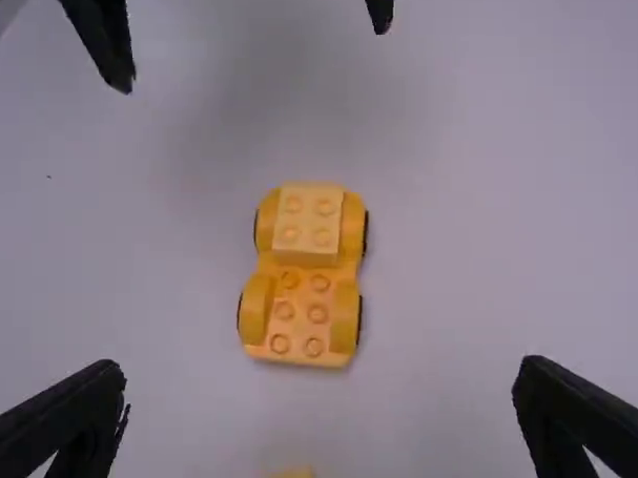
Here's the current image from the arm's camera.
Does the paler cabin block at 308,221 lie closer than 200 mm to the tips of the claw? Yes.
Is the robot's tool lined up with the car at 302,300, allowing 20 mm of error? No.
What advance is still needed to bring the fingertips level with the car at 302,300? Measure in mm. Around 95 mm.
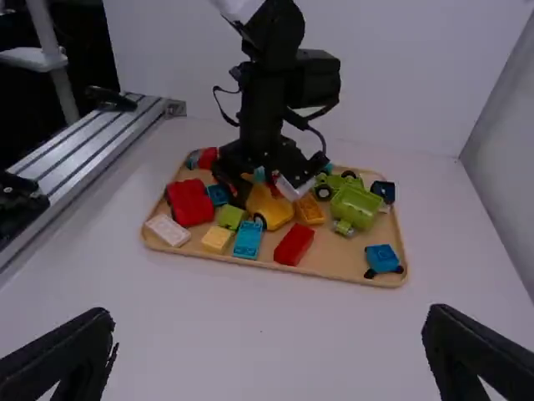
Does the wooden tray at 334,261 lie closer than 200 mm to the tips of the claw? No.
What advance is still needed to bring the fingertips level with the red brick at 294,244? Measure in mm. Around 308 mm.
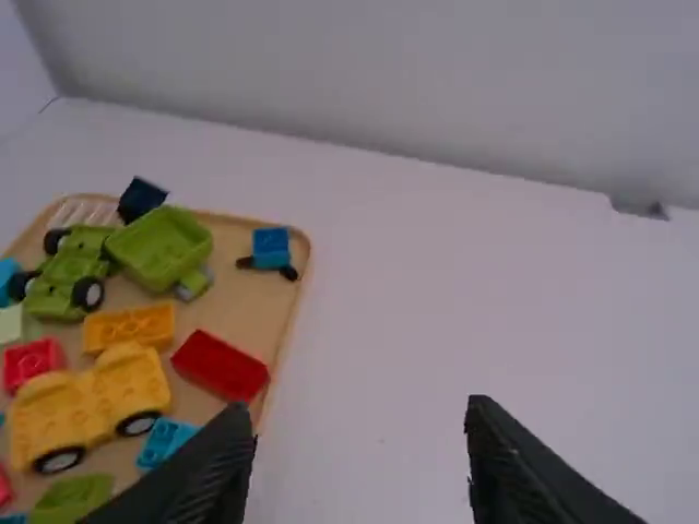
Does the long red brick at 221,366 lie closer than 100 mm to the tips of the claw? No.
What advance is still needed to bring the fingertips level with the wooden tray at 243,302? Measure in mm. Around 249 mm.
